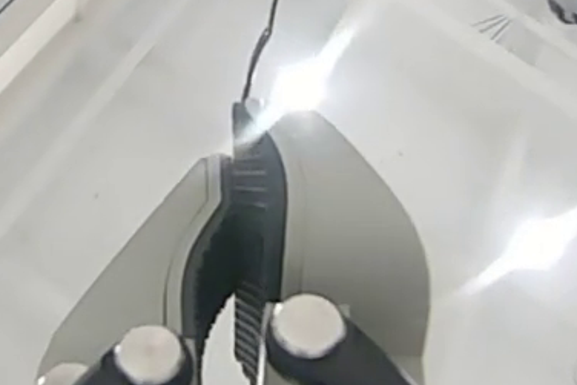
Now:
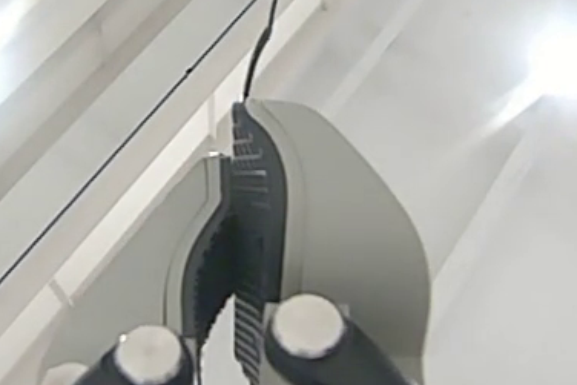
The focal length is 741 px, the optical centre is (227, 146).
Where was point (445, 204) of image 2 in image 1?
hidden
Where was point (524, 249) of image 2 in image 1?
hidden
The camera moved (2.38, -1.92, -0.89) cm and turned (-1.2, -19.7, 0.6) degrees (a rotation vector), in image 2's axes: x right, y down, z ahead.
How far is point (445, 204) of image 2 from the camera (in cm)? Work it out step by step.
Same point in image 1: hidden, so can't triangulate
Estimated depth ≈ 368.3 cm
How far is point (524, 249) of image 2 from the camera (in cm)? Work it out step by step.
Same point in image 1: hidden, so can't triangulate
Estimated depth ≈ 356.7 cm
